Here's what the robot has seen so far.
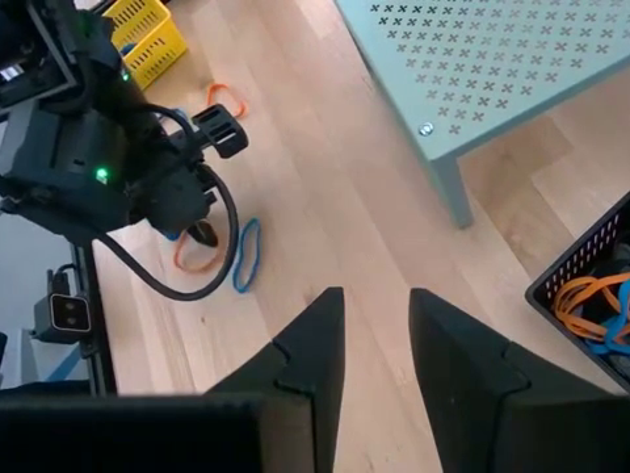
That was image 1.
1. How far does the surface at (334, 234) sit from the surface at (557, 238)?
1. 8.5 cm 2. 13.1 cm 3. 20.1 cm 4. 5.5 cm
3
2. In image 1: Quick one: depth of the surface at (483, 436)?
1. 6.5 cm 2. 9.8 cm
1
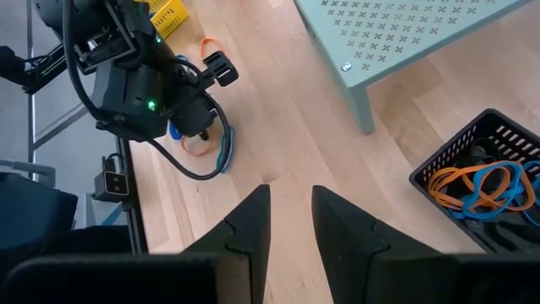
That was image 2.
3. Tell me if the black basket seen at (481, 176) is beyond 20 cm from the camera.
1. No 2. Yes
2
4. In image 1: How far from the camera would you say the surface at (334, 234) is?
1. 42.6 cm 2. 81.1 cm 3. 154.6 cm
1
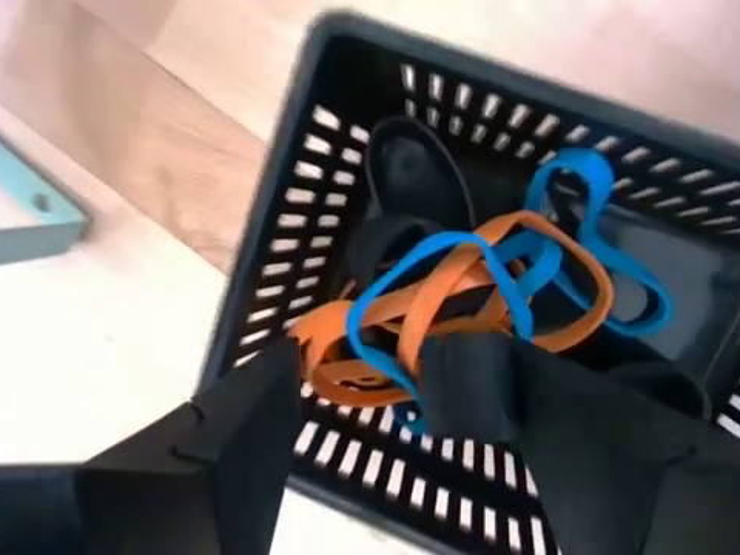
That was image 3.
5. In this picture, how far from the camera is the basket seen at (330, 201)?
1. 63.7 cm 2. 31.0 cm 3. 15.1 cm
3
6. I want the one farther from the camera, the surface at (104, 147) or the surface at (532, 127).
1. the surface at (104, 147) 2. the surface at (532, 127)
1
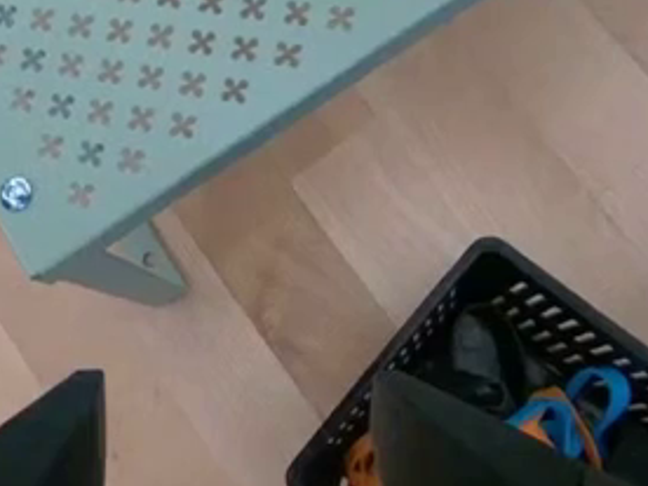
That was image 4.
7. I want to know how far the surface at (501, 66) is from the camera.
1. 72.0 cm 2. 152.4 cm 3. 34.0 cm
3
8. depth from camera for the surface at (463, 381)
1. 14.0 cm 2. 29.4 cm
2
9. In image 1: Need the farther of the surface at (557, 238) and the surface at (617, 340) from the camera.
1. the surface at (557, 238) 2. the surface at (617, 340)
1
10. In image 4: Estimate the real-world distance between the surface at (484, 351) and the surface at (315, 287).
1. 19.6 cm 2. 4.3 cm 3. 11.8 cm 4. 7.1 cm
4
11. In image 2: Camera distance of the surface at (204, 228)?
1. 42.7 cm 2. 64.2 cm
1
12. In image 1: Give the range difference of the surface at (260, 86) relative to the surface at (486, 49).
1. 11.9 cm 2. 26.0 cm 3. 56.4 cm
2
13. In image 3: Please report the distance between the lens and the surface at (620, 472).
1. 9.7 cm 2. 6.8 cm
2
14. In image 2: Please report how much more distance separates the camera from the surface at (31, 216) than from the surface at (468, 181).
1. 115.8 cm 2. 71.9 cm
2
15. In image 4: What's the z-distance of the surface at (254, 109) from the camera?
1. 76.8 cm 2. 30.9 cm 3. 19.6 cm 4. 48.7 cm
3
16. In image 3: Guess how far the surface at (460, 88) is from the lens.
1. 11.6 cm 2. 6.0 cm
1
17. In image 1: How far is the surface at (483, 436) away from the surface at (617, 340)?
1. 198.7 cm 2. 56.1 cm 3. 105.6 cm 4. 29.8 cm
4
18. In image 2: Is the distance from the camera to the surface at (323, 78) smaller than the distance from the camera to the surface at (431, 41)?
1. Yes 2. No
2
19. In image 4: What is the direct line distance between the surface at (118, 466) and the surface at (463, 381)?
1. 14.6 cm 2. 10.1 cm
1
